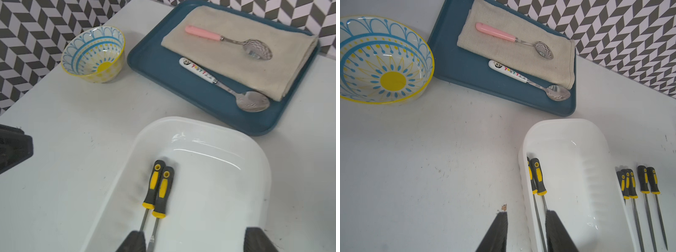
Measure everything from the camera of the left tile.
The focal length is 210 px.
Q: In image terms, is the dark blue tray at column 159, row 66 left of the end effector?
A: yep
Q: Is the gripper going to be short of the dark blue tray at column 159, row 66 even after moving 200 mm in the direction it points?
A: yep
